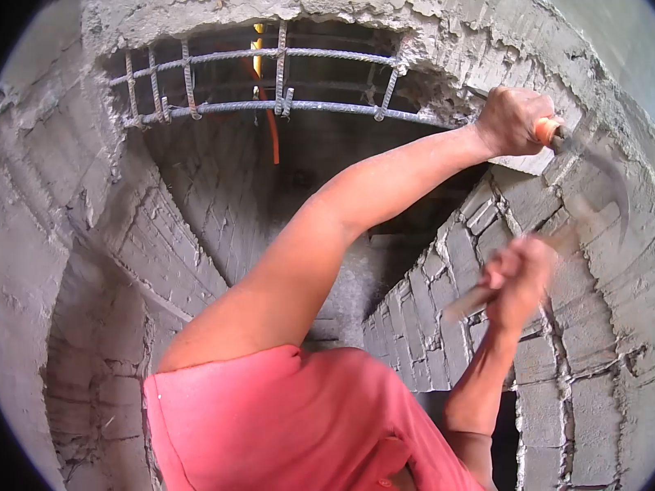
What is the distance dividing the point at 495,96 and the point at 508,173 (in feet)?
1.844

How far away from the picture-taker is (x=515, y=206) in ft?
1.996

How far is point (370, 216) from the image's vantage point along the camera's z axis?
294mm

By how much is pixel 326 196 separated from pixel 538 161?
1.901 feet

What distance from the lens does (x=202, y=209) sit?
3.309 feet

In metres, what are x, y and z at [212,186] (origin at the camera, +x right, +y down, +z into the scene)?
(-0.560, -0.281, 1.096)

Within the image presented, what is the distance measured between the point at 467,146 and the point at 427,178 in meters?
0.069

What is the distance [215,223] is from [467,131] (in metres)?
1.191

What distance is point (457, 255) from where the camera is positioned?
3.167ft

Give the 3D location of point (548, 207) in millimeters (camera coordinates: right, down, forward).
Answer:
(590, -101, 472)

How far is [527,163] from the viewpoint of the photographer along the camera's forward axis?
0.454 meters

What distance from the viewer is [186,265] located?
783 millimetres

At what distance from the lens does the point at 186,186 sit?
0.839 metres

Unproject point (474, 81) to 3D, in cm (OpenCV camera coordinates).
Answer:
(24.6, -28.2, 30.3)

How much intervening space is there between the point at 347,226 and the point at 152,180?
1.852 ft

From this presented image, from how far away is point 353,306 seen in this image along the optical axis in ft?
9.147

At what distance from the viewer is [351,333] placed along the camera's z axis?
2.629m

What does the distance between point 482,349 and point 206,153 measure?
118.5cm
